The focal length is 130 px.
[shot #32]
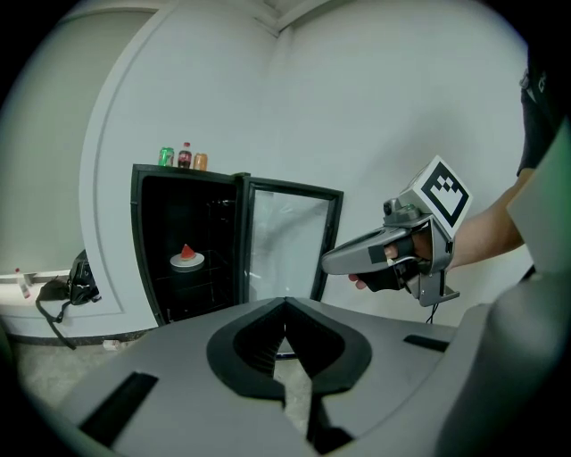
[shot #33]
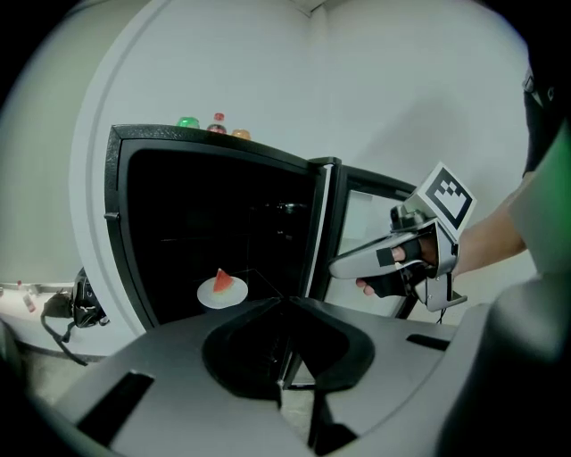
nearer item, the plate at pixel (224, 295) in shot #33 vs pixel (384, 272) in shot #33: pixel (384, 272) in shot #33
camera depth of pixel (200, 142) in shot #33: 15.0 centimeters
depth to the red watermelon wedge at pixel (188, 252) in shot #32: 56.5 centimeters
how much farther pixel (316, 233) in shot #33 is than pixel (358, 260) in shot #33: 14.6 centimeters
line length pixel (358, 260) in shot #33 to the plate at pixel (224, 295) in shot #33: 43.6 centimeters
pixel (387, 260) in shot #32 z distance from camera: 13.3 centimeters
